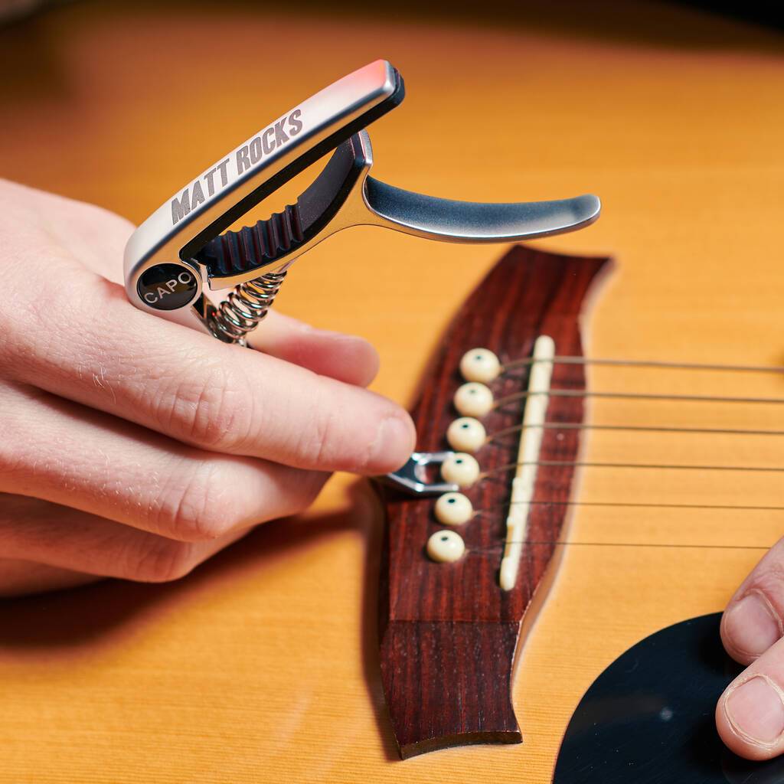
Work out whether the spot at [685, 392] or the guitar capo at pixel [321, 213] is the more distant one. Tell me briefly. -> The farther one is the spot at [685, 392].
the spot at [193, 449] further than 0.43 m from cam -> no
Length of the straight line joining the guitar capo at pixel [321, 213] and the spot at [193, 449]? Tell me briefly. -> Estimated: 0.070 m.
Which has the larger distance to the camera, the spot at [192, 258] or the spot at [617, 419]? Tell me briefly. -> The spot at [617, 419], I'd say.
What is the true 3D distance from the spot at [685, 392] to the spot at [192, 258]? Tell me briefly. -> I get 0.159 m.
